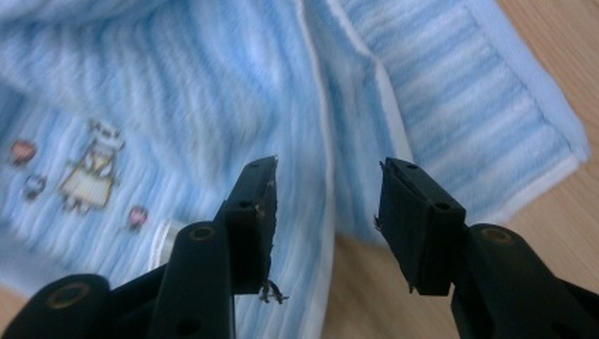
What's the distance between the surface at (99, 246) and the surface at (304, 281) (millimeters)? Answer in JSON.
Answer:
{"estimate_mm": 92}
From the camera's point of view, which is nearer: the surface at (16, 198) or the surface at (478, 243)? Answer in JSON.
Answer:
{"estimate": "surface at (478, 243)"}
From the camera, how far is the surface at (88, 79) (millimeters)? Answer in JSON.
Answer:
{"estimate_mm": 147}
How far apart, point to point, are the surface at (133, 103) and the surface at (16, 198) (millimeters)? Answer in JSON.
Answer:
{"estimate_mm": 64}
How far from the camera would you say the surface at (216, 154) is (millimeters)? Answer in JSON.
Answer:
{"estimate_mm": 139}
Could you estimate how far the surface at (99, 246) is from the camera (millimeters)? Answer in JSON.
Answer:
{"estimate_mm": 136}
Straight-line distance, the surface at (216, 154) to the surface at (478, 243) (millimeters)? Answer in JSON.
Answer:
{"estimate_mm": 107}
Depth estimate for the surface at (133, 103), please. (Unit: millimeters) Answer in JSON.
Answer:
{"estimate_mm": 145}
